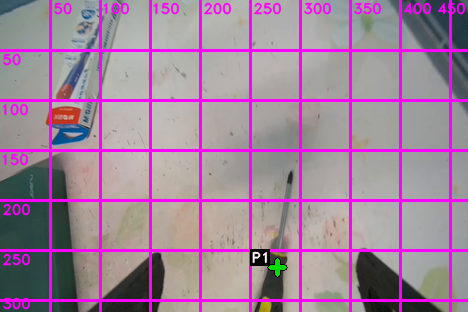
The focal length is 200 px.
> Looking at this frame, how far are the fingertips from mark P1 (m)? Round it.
0.10 m
